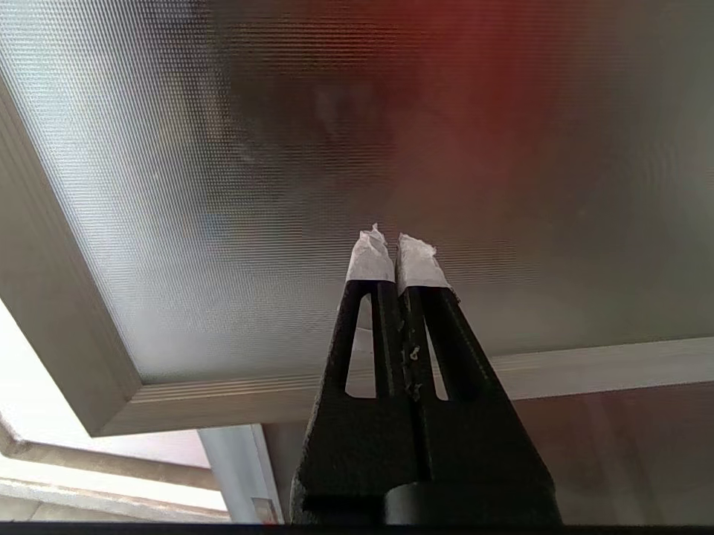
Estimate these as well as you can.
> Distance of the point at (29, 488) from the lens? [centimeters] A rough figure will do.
111
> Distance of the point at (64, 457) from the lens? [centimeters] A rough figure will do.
104
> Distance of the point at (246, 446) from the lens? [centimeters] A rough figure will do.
49
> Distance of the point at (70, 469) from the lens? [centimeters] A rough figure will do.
103
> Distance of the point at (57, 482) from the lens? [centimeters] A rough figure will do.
108
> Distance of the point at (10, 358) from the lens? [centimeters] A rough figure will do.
85
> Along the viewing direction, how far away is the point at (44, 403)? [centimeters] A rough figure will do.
94
